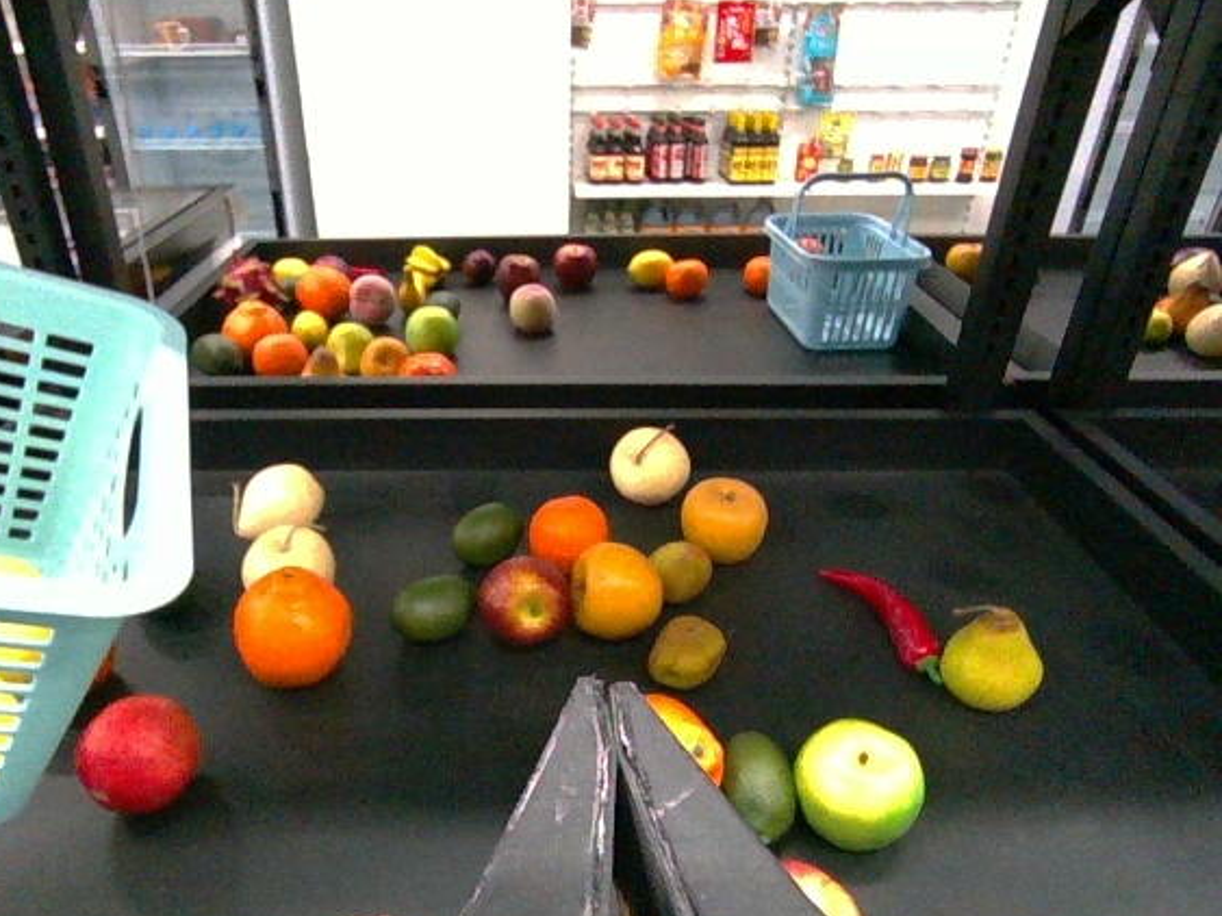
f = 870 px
Q1. Length of the straight line joining the red apple at (524, 598) and the pear at (988, 656)? A rough figure will do. Say it as you would aloud.
A1. three hundred seventy-six millimetres

Q2. For a 47 millimetres opening, is the red apple at (524, 598) narrow enough?
A2. no

Q3. Straight-line distance, the stem at (652, 450) to the lemon at (650, 270)? A rough figure will do. Say it as you would aloud.
A3. eight hundred forty-one millimetres

Q4. Find the depth of the small blue basket. A rough figure will do. Say it as you would aloud.
A4. one thousand three hundred thirty-eight millimetres

